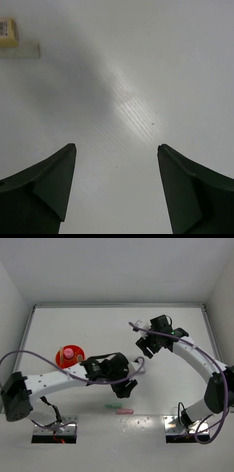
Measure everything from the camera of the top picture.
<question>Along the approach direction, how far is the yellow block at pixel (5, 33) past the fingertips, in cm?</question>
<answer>approximately 14.5 centimeters</answer>
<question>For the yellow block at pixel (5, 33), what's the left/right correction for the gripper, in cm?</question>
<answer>left 13.2 centimeters</answer>
